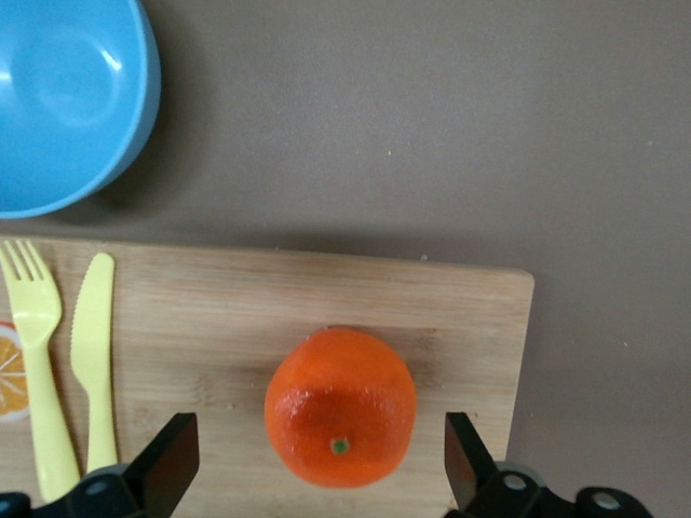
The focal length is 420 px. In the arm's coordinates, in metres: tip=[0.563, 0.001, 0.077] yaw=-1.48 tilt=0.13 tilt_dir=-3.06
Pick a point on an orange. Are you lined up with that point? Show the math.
Orange: at (340, 408)
Spot straight below the gripper: (325, 394)
Offset right in the picture ~ 0.007 m
Offset up in the picture ~ -0.006 m
Picture right, in the arm's axes = (cos(yaw), sin(yaw)) = (cos(-1.48), sin(-1.48)) = (0.091, -0.996)
Picture up, in the arm's axes = (-sin(yaw), cos(yaw)) = (0.996, 0.091)
Move = offset right * picture right + offset up * picture up = 0.007 * (0.091, -0.996) + (-0.006) * (0.996, 0.091) = (-0.005, -0.008) m
Goal = tip + move = (0.563, 0.001) + (-0.005, -0.008) = (0.558, -0.007) m
Length of the move = sqrt((-0.005)**2 + (-0.008)**2) = 0.009 m
Lined up (within 0.02 m)? 0.009 < 0.02, so yes
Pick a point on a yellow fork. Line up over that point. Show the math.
Yellow fork: at (38, 356)
Spot straight below the gripper: (325, 394)
Offset right in the picture ~ -0.159 m
Offset up in the picture ~ 0.000 m
Picture right, in the arm's axes = (cos(yaw), sin(yaw)) = (cos(-1.48), sin(-1.48)) = (0.091, -0.996)
Picture up, in the arm's axes = (-sin(yaw), cos(yaw)) = (0.996, 0.091)
Move = offset right * picture right + offset up * picture up = -0.159 * (0.091, -0.996) + 0.000 * (0.996, 0.091) = (-0.014, 0.158) m
Goal = tip + move = (0.563, 0.001) + (-0.014, 0.158) = (0.549, 0.159) m
Length of the move = sqrt((-0.014)**2 + 0.158**2) = 0.159 m
Lined up before moving (within 0.02 m)? 0.159 >= 0.02, so no
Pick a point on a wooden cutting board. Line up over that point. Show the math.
Wooden cutting board: at (216, 324)
Spot straight below the gripper: (325, 394)
Offset right in the picture ~ -0.062 m
Offset up in the picture ~ 0.015 m
Picture right, in the arm's axes = (cos(yaw), sin(yaw)) = (cos(-1.48), sin(-1.48)) = (0.091, -0.996)
Picture up, in the arm's axes = (-sin(yaw), cos(yaw)) = (0.996, 0.091)
Move = offset right * picture right + offset up * picture up = -0.062 * (0.091, -0.996) + 0.015 * (0.996, 0.091) = (0.009, 0.063) m
Goal = tip + move = (0.563, 0.001) + (0.009, 0.063) = (0.572, 0.064) m
Length of the move = sqrt(0.009**2 + 0.063**2) = 0.064 m
Lined up before moving (within 0.02 m)? 0.064 >= 0.02, so no
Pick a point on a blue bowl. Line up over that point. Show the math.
Blue bowl: at (61, 97)
Spot straight below the gripper: (325, 394)
Offset right in the picture ~ -0.134 m
Offset up in the picture ~ 0.135 m
Picture right, in the arm's axes = (cos(yaw), sin(yaw)) = (cos(-1.48), sin(-1.48)) = (0.091, -0.996)
Picture up, in the arm's axes = (-sin(yaw), cos(yaw)) = (0.996, 0.091)
Move = offset right * picture right + offset up * picture up = -0.134 * (0.091, -0.996) + 0.135 * (0.996, 0.091) = (0.122, 0.146) m
Goal = tip + move = (0.563, 0.001) + (0.122, 0.146) = (0.685, 0.147) m
Length of the move = sqrt(0.122**2 + 0.146**2) = 0.190 m
Lined up before moving (within 0.02 m)? 0.190 >= 0.02, so no
